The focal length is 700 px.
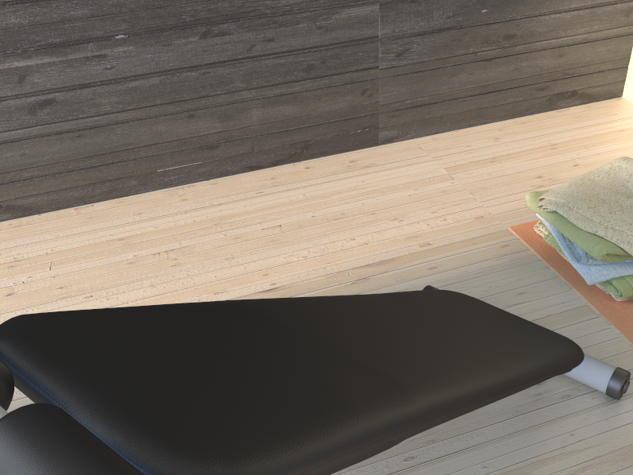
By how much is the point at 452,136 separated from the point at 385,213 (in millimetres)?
573

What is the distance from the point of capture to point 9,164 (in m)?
2.09

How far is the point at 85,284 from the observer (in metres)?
1.89

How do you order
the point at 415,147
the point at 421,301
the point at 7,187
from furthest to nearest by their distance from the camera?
the point at 415,147 → the point at 7,187 → the point at 421,301

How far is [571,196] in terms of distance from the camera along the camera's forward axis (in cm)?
182

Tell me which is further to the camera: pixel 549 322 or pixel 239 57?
pixel 239 57

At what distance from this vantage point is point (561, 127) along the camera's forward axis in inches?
100

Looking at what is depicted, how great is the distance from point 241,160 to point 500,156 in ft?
2.87

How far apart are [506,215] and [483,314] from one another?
0.71m

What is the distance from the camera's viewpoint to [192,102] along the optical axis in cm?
218

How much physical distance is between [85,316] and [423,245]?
1316 millimetres

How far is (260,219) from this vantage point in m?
2.12

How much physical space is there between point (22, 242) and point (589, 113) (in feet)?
6.63

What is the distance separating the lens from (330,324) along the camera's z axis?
1026 mm

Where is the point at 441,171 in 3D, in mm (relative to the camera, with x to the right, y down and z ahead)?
(411, -216, 2311)

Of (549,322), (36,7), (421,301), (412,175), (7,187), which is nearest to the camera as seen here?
(421,301)

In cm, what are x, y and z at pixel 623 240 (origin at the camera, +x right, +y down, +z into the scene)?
(74, 1, 168)

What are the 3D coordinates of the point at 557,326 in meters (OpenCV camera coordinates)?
(0.57, 0.21, 1.66)

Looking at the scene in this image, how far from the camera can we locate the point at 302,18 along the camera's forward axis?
2153 millimetres

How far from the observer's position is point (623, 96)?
273 cm

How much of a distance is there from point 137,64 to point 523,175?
125 centimetres

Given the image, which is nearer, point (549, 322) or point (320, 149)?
point (549, 322)

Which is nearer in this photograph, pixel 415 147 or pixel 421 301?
pixel 421 301
